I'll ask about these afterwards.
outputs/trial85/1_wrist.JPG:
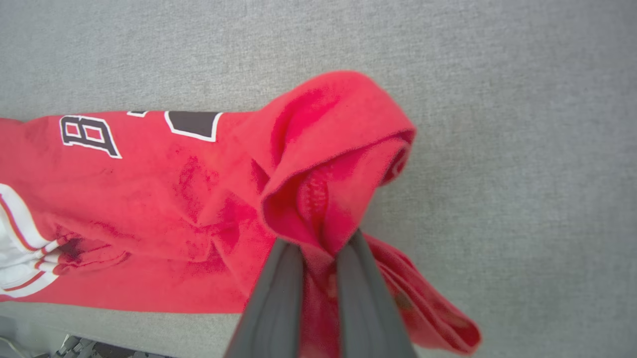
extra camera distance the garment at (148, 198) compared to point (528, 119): 3.7 cm
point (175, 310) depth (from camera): 18.0 cm
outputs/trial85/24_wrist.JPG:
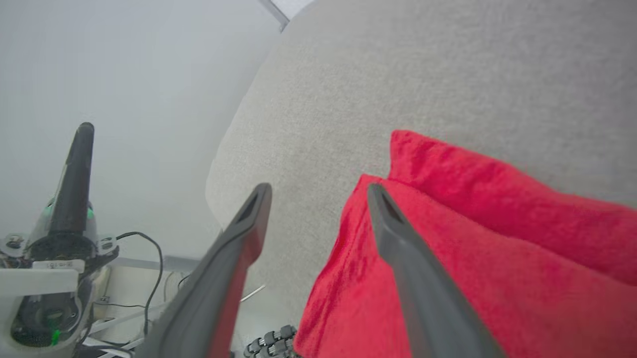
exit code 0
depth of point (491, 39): 18.9 cm
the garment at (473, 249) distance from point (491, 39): 17.1 cm
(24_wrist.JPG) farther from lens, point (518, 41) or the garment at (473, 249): Point (518, 41)
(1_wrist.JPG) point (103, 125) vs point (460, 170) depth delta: 4.7 cm
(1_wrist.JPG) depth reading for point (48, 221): 18.7 cm
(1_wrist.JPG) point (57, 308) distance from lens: 21.7 cm
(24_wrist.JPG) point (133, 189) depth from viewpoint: 75.5 cm
